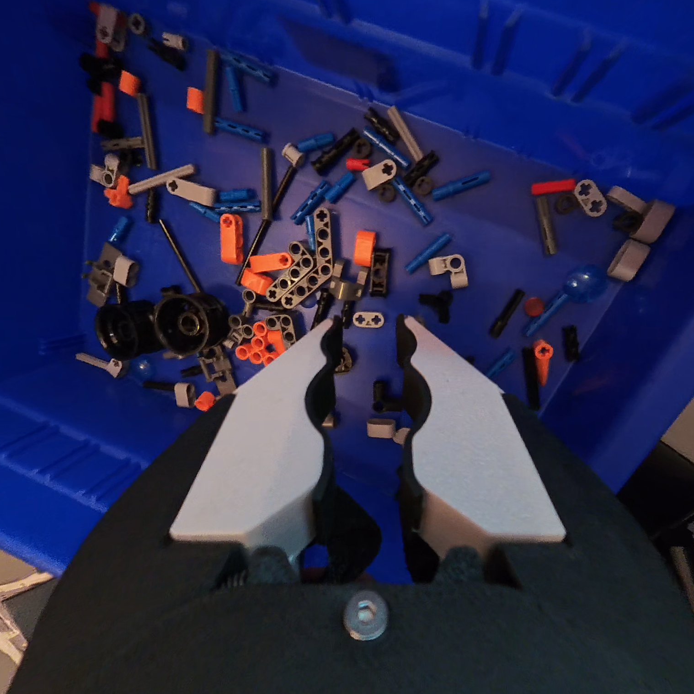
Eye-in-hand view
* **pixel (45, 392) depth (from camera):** 8.2 in
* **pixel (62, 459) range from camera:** 7.0 in
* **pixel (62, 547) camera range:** 5.8 in
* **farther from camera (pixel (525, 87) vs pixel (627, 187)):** pixel (627, 187)
